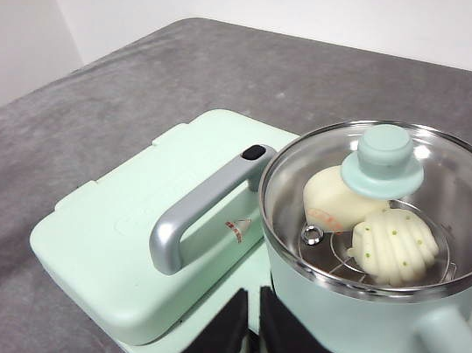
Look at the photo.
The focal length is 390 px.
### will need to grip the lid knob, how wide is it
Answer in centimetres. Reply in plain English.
About 4.2 cm across.

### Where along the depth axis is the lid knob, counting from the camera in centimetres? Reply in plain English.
23.0 cm or so.

